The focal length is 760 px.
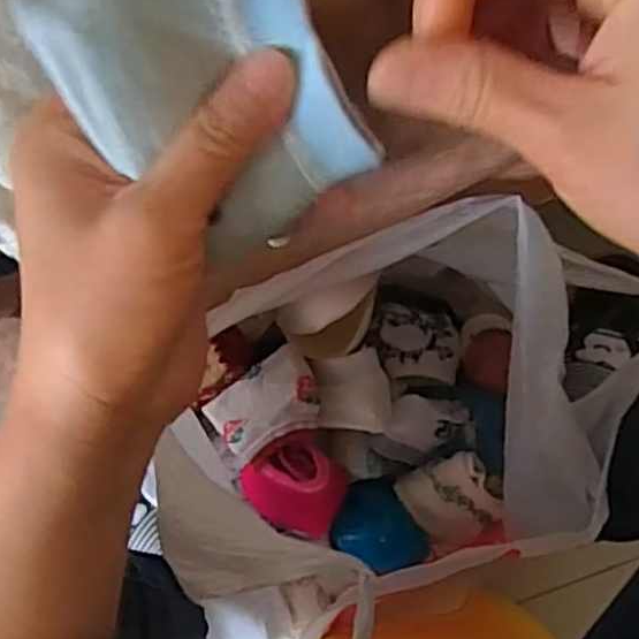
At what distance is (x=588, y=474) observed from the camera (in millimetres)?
511

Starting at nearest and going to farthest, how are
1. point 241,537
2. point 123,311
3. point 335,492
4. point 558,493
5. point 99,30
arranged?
point 99,30 → point 123,311 → point 241,537 → point 558,493 → point 335,492

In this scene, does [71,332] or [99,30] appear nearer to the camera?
[99,30]

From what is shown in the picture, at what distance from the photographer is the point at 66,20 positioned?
0.620 ft

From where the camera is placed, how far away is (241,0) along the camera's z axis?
208 mm

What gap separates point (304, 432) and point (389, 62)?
16.32 inches

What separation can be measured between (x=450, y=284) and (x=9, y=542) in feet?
1.618

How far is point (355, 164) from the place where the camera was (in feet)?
0.752

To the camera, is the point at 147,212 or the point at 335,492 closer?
the point at 147,212

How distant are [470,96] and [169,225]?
8.7 centimetres

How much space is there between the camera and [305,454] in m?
0.608

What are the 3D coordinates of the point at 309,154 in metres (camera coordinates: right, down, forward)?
(-0.003, -0.047, 0.228)

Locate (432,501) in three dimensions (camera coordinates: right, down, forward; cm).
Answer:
(9.4, 15.4, 62.4)

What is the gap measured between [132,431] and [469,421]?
0.455 metres

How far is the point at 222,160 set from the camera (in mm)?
217

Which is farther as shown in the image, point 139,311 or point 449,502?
point 449,502

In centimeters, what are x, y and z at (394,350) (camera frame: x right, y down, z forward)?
(6.2, 2.9, 63.4)

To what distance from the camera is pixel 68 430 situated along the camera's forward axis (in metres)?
0.219

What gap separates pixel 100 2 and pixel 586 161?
12.6 centimetres

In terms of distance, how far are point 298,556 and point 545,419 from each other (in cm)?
19.0

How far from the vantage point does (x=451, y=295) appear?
26.28 inches

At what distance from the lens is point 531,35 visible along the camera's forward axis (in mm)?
239

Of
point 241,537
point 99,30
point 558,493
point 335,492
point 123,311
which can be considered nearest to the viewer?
point 99,30
